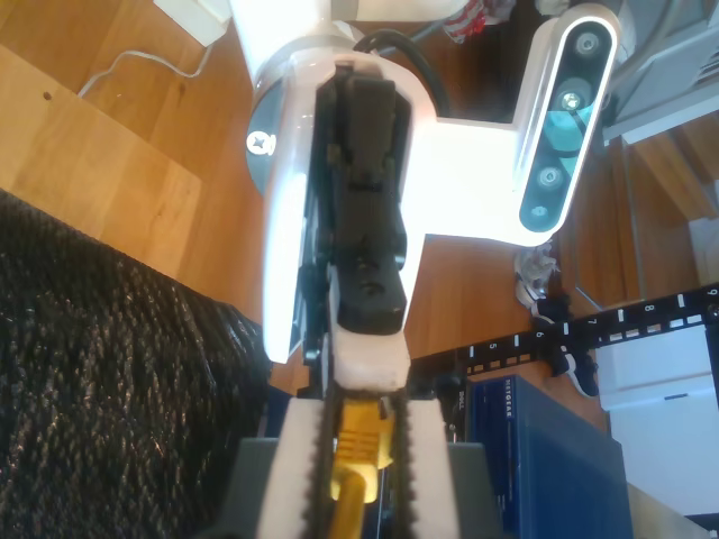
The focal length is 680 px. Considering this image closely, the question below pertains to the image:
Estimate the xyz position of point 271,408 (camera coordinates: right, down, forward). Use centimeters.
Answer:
(-9.8, 14.4, 69.9)

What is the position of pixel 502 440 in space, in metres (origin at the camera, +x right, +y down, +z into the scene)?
(0.105, 0.136, 0.535)

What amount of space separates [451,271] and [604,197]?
3.723ft

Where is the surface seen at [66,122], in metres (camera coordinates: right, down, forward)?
(-0.292, -0.140, 0.670)

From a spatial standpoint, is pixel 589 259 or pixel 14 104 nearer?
pixel 14 104

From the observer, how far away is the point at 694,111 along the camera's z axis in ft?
11.092

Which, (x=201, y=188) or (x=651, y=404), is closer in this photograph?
(x=201, y=188)

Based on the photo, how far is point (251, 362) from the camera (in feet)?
2.088

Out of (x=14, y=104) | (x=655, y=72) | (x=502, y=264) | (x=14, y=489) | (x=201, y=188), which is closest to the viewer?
(x=14, y=489)

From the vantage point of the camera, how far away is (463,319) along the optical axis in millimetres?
2498

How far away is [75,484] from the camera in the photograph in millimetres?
486

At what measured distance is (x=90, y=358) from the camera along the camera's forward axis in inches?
20.26

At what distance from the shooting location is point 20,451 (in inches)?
18.23

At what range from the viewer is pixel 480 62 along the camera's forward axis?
10.963 ft

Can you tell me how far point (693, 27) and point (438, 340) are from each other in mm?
2018

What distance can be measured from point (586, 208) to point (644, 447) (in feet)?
3.398

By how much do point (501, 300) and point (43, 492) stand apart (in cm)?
241.5

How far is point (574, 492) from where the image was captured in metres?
0.570

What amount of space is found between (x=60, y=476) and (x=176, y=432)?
0.327 feet

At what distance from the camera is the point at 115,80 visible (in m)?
1.823

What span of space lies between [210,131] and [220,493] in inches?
62.95

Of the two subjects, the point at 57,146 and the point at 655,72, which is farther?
the point at 655,72

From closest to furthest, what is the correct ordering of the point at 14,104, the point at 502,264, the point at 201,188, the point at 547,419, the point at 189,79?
the point at 547,419 < the point at 14,104 < the point at 201,188 < the point at 189,79 < the point at 502,264
